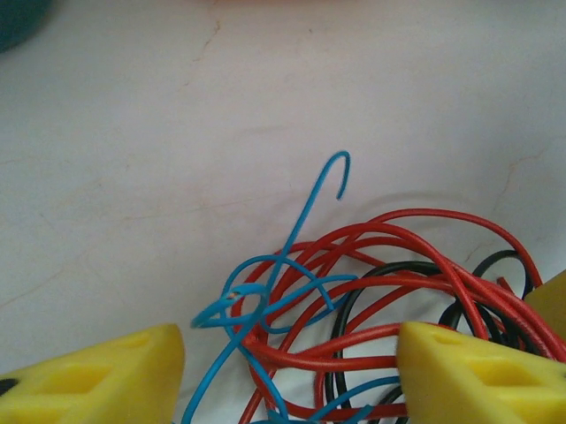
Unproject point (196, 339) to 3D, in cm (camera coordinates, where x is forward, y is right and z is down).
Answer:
(12.4, -3.1, 4.6)

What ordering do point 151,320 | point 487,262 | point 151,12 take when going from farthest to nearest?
point 487,262, point 151,12, point 151,320

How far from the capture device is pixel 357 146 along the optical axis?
15.8 cm

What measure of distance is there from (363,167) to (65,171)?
0.12m

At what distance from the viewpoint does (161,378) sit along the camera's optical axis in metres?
0.08

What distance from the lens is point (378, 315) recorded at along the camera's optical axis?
0.477 ft

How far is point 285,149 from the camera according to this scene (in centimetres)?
14.8

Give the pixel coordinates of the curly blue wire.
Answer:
[301, 216]

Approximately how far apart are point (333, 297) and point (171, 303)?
0.06 m

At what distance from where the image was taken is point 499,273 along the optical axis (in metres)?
0.17

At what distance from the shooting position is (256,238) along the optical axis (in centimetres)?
13.7

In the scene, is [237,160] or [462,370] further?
[237,160]

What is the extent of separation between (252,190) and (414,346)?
84 mm

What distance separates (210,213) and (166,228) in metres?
0.02

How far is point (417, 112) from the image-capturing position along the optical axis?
17.2 cm

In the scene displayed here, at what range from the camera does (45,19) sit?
5.02 inches

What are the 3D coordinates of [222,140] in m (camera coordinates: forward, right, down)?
(0.141, -0.025, -0.029)

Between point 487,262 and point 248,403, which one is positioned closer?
point 248,403
